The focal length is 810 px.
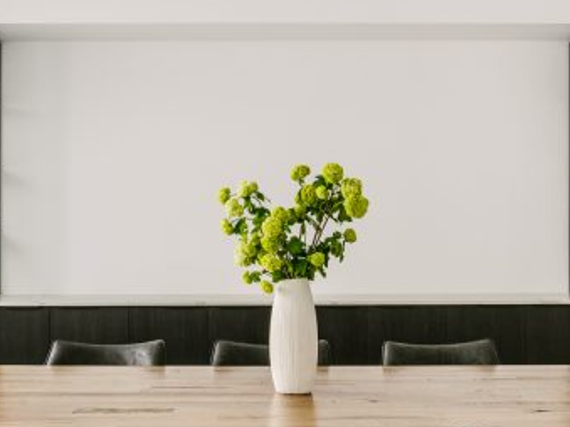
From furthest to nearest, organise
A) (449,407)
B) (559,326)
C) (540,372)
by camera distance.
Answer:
(559,326), (540,372), (449,407)

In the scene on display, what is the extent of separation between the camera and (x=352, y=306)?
4204mm

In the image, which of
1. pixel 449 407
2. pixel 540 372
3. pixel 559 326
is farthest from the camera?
pixel 559 326

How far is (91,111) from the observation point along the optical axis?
187 inches

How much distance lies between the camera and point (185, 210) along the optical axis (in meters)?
4.74

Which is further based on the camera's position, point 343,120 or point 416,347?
point 343,120

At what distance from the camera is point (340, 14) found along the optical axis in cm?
433

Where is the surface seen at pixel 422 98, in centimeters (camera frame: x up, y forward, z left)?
(67, 469, -80)

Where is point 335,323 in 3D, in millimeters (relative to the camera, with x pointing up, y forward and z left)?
(-570, 4203, -263)

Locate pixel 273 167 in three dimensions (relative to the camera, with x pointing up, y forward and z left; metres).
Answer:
(0.27, 4.71, 0.07)

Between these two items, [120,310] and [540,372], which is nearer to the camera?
[540,372]

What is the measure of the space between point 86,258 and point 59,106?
888mm

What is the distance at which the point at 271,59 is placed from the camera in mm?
4714

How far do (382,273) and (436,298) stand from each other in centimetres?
38

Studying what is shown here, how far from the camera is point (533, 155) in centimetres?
468

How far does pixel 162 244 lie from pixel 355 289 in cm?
115

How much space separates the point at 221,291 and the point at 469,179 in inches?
62.5

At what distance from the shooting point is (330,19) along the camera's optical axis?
4332mm

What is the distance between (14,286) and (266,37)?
2045mm

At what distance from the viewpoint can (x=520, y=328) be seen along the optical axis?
13.7ft

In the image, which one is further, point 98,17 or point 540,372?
point 98,17

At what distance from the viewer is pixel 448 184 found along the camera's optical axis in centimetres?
470

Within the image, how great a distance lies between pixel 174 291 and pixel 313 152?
1146mm
